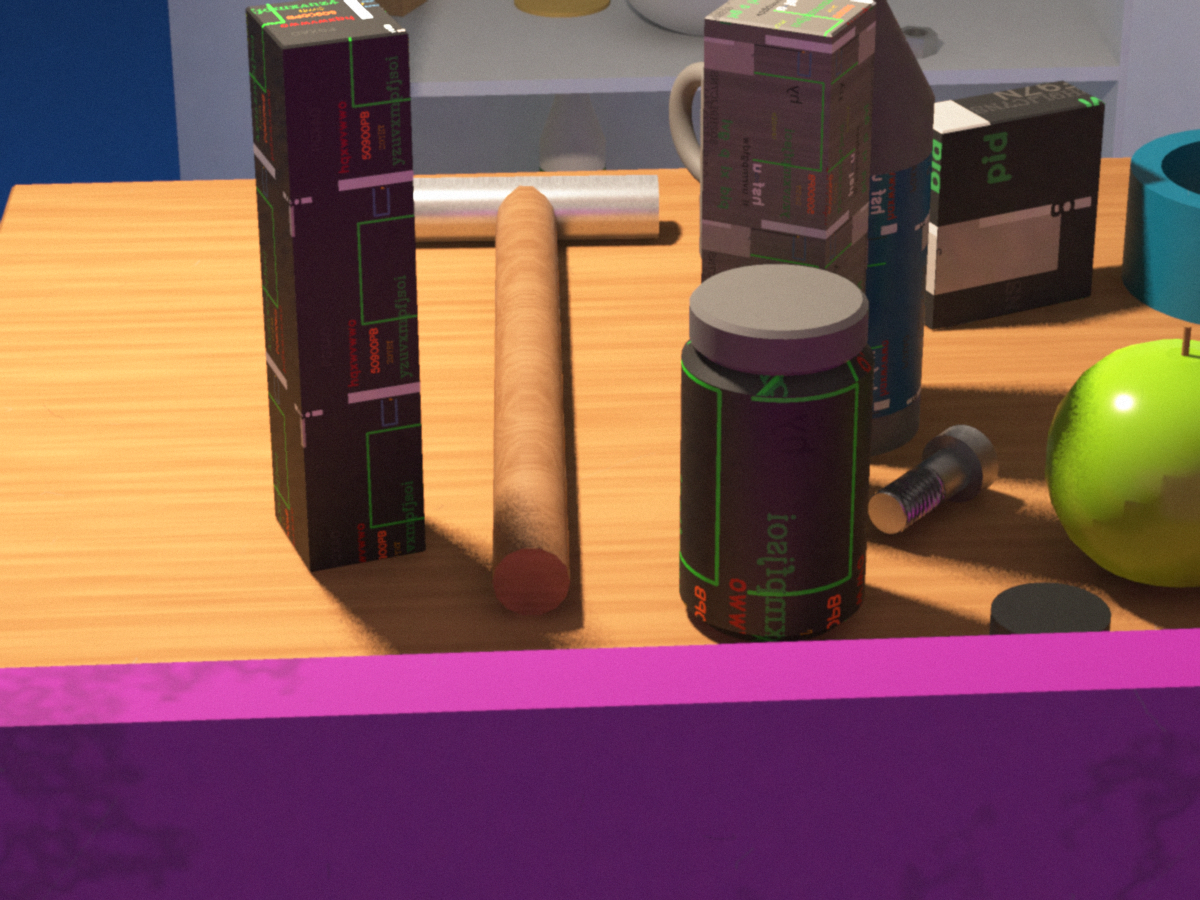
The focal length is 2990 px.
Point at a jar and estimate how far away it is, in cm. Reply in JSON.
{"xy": [775, 452], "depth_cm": 91.3}
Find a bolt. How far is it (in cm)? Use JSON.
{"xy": [937, 479], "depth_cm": 101.4}
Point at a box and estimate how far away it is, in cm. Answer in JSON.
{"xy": [338, 277], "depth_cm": 95.1}
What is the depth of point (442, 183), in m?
1.239
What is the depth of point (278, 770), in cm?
52.0
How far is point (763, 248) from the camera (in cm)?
98.2
